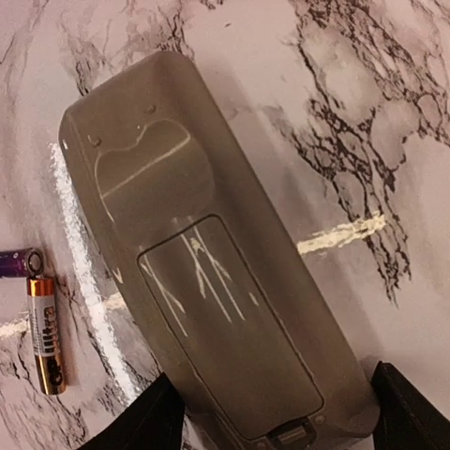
Query: Could the fingertips reach the small gold-ended battery at (x=41, y=288) only by traveling more than 20 centimetres in a straight line?
Result: No.
Query: hand right of the purple-wrapped cylindrical battery at (x=17, y=262)?
Result: Yes.
